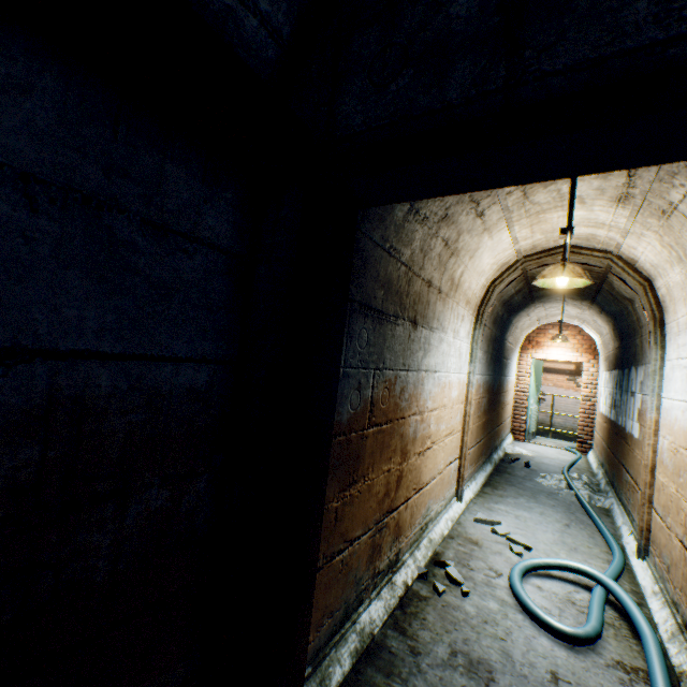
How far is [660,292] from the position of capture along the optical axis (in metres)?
3.10

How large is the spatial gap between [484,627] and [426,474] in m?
1.05

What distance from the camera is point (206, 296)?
1004mm

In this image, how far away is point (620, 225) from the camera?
2.85m

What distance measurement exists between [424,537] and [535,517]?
6.28ft

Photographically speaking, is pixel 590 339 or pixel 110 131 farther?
pixel 590 339

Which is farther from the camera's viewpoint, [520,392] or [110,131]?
[520,392]

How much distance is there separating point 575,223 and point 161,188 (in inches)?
137

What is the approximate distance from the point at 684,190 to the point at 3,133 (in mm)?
3011

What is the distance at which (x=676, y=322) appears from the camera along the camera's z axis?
2.85 meters

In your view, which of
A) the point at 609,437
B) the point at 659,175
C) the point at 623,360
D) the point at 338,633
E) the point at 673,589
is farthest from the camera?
the point at 609,437

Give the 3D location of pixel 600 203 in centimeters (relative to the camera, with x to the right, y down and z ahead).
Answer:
(200, -109, 267)

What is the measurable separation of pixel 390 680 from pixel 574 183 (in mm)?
3030

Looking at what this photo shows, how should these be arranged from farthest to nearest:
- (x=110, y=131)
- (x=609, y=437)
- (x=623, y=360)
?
(x=609, y=437), (x=623, y=360), (x=110, y=131)

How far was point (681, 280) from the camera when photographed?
2625 mm

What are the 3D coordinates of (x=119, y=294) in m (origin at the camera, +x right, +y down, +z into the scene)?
(-0.53, -0.11, 0.81)

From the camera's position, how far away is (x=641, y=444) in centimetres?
365

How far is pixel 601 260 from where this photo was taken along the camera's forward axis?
3.55m

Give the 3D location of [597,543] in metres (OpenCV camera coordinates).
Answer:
(2.65, 2.09, 3.59)

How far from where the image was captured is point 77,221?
73 cm

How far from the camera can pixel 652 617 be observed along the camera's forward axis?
8.18 feet

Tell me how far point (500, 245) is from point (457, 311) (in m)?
0.75

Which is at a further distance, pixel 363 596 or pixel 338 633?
pixel 363 596
